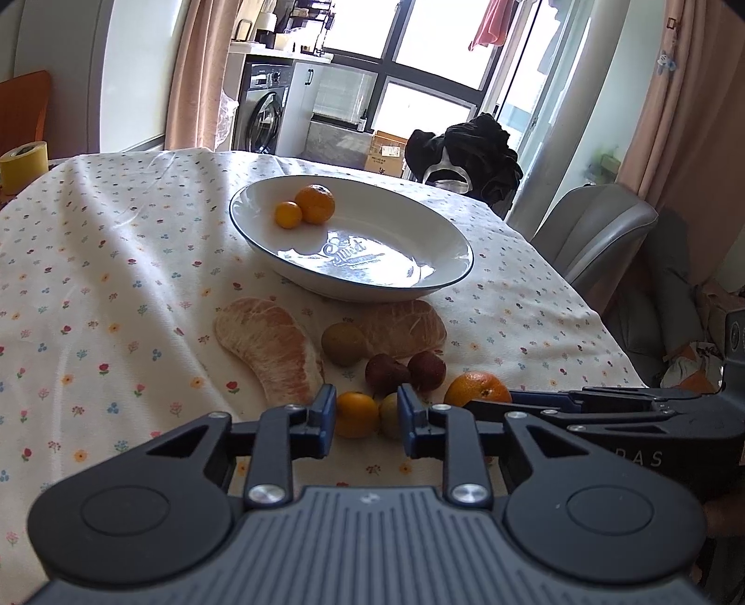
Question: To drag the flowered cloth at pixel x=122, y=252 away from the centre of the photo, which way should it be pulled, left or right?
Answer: left

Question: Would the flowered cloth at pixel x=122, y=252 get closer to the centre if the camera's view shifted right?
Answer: no

